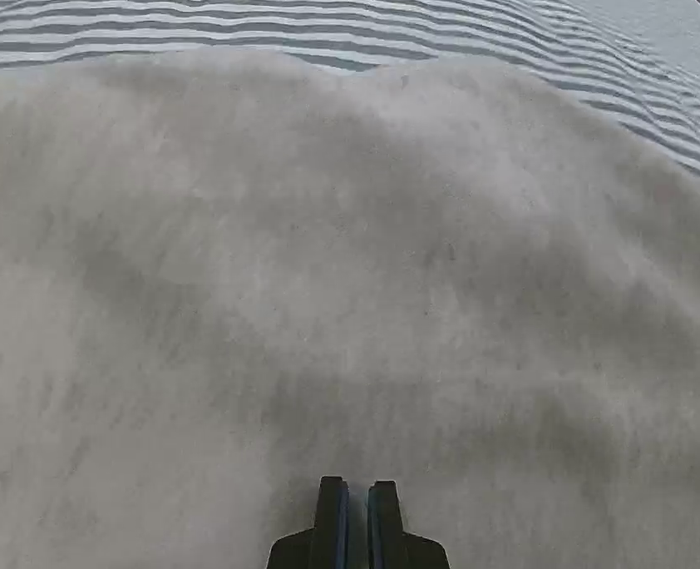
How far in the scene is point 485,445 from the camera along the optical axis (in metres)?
0.130

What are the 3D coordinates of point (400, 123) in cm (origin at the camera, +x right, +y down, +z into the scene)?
(2.0, -6.6, 20.0)

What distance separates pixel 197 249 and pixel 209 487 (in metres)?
0.071

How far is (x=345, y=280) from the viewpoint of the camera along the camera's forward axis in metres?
0.154

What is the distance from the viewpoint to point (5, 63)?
19.7cm

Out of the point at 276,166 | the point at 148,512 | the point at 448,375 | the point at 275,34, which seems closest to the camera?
the point at 148,512

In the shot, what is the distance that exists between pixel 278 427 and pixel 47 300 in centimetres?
7.8

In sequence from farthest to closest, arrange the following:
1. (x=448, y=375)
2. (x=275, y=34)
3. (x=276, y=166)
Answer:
(x=275, y=34), (x=276, y=166), (x=448, y=375)

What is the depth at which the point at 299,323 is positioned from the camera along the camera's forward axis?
14.2 cm

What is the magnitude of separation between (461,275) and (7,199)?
0.161m

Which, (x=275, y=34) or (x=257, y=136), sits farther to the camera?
(x=275, y=34)

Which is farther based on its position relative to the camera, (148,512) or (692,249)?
(692,249)

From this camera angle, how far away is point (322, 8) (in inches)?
10.33

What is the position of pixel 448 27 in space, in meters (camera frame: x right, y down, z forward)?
(0.058, -0.157, 0.278)

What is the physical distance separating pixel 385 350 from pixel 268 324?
33 millimetres

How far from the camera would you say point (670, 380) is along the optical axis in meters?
0.158

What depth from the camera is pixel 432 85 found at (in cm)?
22.6

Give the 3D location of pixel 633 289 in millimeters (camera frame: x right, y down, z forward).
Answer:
(111, -2, 178)

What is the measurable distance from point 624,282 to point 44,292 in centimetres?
20.3

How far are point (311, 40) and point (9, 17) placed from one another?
189mm

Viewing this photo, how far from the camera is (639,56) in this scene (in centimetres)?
36.1

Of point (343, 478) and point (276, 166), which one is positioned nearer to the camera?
point (343, 478)

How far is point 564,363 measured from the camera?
0.499 feet
